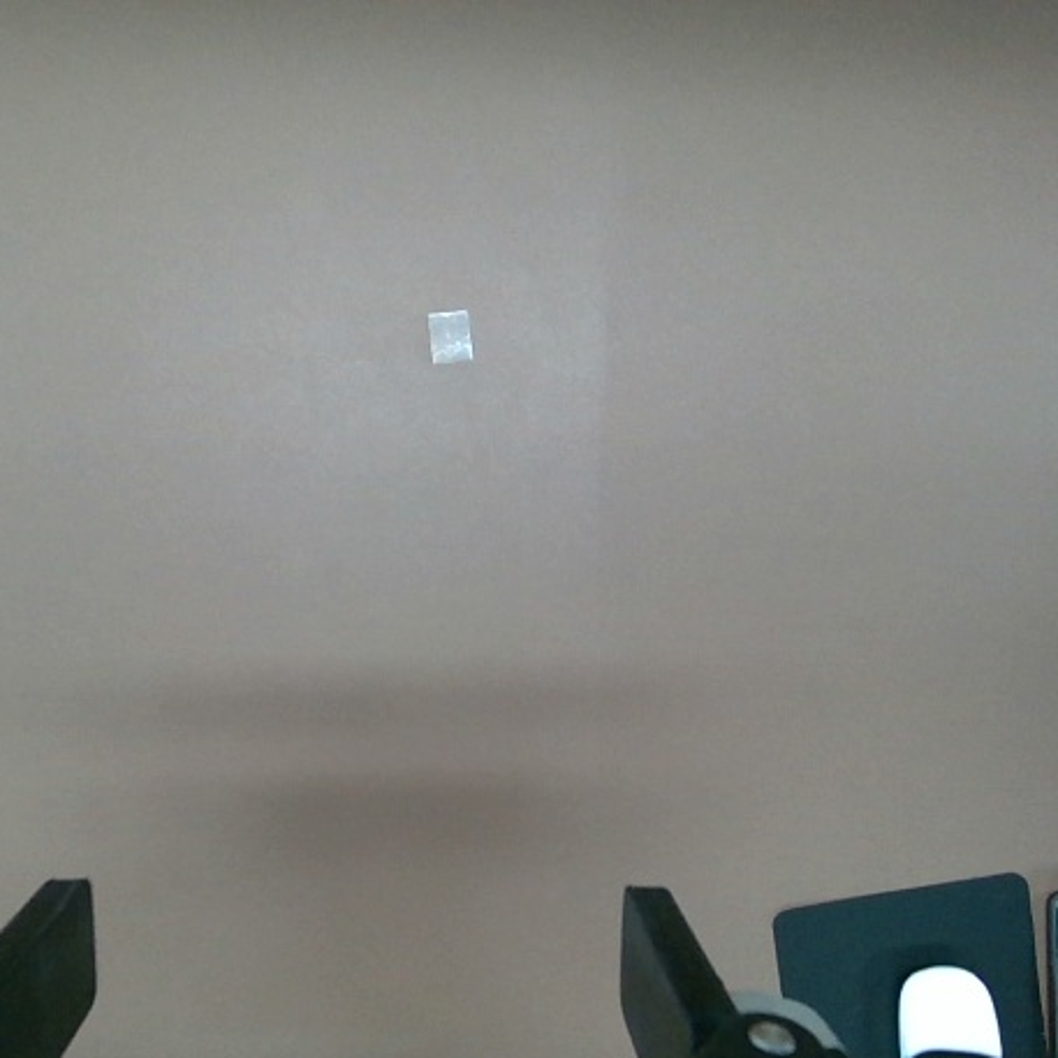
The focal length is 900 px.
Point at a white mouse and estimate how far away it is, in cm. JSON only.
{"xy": [948, 1012], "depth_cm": 55.3}
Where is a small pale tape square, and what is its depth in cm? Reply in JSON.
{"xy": [447, 325], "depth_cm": 53.3}
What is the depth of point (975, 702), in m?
0.551
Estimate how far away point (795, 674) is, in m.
0.550
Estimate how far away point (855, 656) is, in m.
0.549
